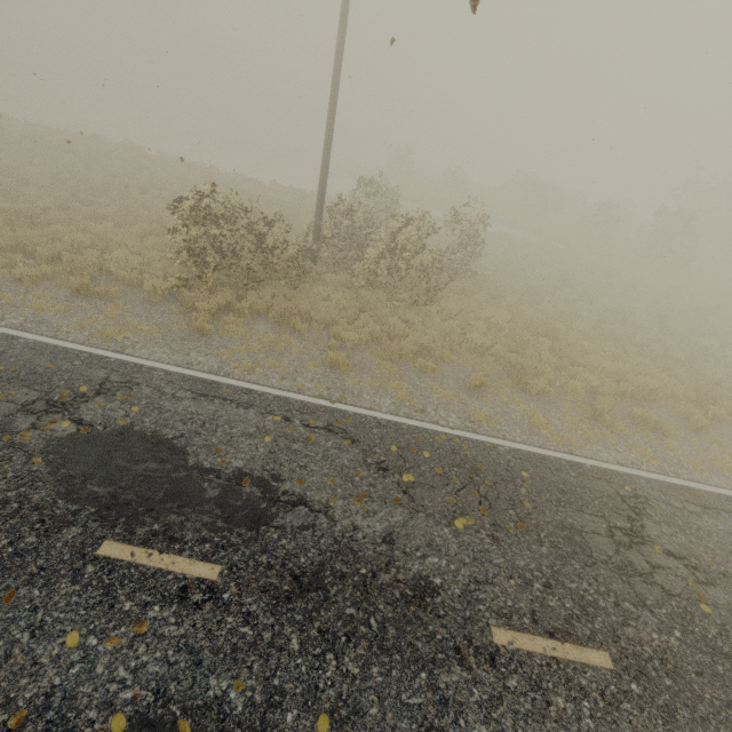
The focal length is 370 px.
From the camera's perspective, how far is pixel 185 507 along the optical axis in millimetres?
5145

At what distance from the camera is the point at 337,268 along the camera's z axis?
13477 mm

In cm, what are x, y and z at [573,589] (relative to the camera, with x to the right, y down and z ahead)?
(295, 318, 520)

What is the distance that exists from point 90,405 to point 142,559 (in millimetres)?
3205

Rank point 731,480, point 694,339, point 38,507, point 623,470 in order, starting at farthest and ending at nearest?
point 694,339 → point 731,480 → point 623,470 → point 38,507

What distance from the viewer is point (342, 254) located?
47.6 ft

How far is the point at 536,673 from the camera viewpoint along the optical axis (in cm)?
430

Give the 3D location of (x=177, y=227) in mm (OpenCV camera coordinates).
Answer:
(-5032, -3717, 9789)

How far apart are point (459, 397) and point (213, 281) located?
7.31 m

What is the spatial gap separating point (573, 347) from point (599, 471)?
5010 mm

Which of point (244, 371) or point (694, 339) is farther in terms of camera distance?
point (694, 339)

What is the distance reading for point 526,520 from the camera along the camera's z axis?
6.02m

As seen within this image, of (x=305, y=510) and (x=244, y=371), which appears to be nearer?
(x=305, y=510)

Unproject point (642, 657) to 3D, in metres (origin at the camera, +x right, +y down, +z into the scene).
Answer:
(3.51, 3.69, 4.64)

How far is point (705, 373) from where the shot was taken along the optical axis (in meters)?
12.0

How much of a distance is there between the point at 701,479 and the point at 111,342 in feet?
43.5

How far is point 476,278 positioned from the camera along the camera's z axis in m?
15.5

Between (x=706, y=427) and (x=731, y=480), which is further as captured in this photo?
(x=706, y=427)

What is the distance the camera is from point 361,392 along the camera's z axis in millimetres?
8289

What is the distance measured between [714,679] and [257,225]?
12.5 meters

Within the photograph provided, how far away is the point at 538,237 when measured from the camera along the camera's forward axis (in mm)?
26219

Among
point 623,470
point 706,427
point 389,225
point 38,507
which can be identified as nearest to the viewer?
point 38,507

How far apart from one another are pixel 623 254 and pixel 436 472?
2550cm
